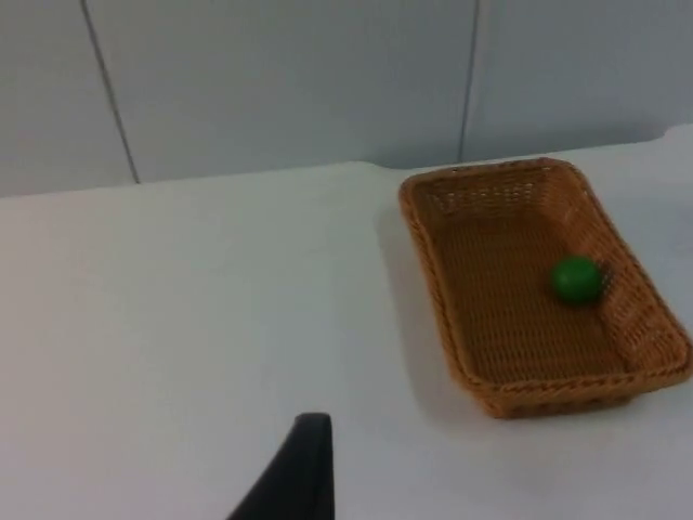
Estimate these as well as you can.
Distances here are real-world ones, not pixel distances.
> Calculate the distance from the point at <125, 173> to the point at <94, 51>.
Best guess: 15.5 cm.
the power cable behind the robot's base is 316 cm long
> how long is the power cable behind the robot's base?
316 cm
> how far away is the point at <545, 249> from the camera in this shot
Looks like 70.1 cm.
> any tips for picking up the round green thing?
grip it gently from both sides so it doesn't roll
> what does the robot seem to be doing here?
probably moving a green ball into or out of a basket
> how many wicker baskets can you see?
just one
